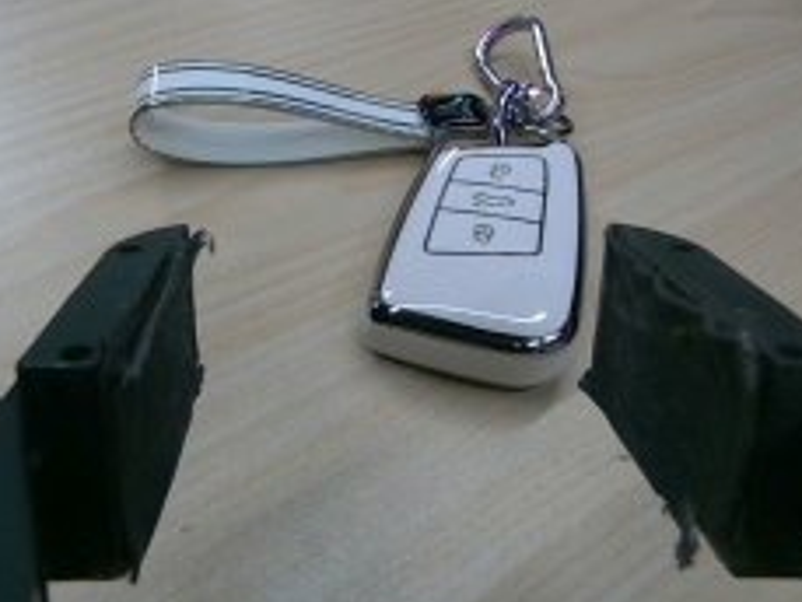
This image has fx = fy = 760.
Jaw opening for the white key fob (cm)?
approx. 4 cm
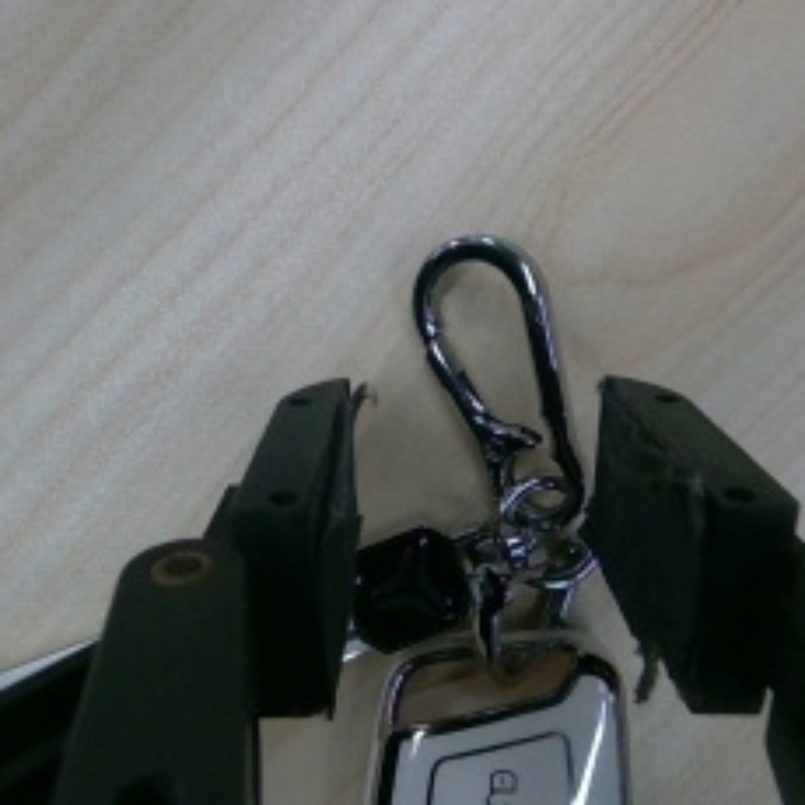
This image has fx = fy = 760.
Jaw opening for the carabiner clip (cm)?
approx. 2 cm
